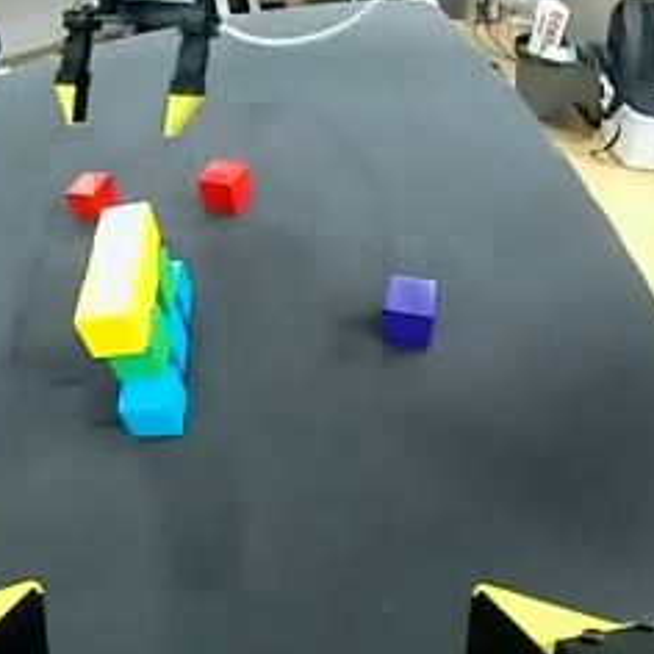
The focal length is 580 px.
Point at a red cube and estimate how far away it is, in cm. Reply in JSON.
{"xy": [223, 187], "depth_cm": 43.1}
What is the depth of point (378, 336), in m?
0.361
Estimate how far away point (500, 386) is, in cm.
32.6
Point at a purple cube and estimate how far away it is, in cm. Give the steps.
Location: (408, 314)
Endpoints: (405, 347), (413, 278)
Apparent size = sqrt((413 - 405)**2 + (347 - 278)**2) = 69 px
True size ~ 4.2 cm
Depth = focal length * true size / apparent size = 580 * 4.2 / 69 = 35.3 cm
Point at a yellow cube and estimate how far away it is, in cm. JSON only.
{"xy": [120, 292], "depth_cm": 28.7}
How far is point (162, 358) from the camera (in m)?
0.320
